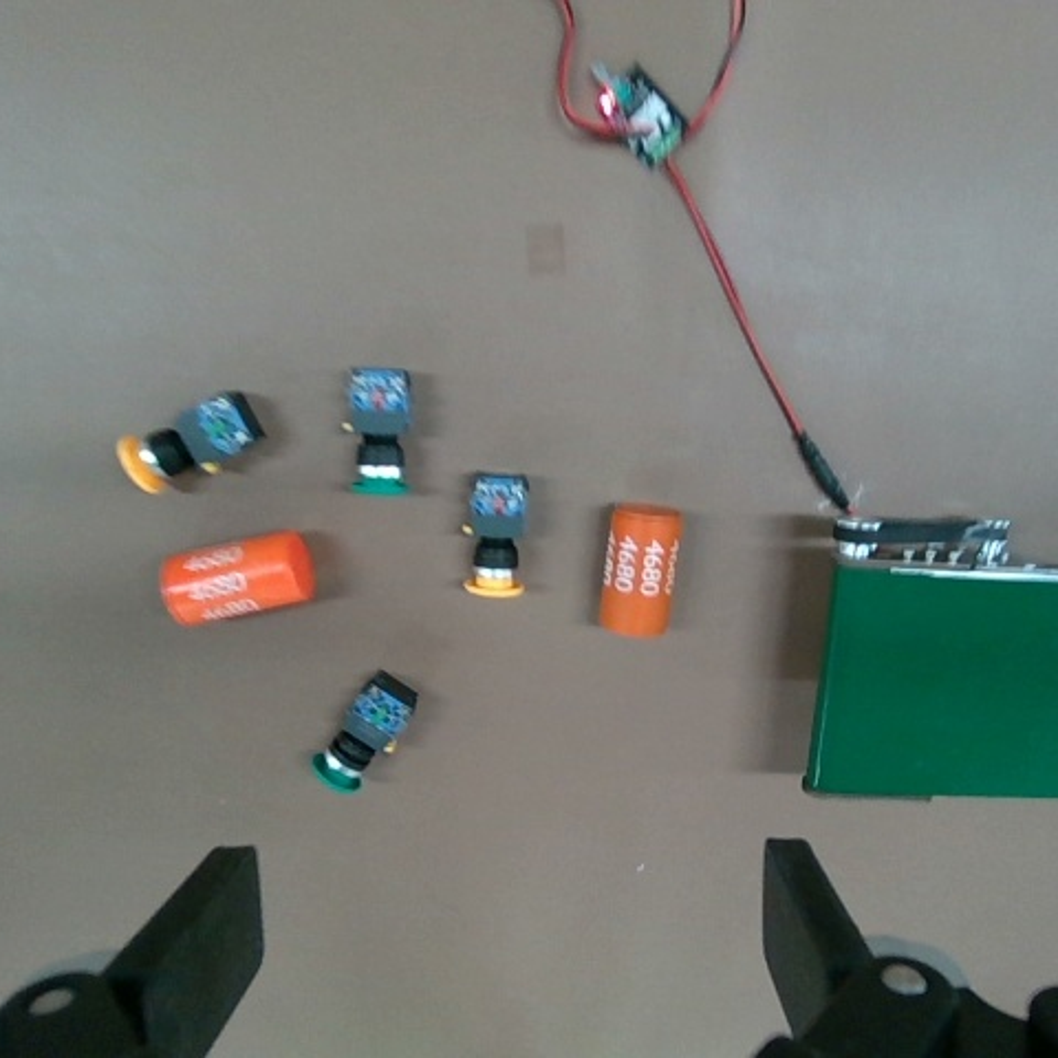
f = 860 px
[request] How long is the orange cylinder @ (x=239, y=578)?
[reply] About 9.1 centimetres.
[request] What would you say the width of the orange cylinder @ (x=239, y=578) is?
[reply] About 4.5 centimetres.
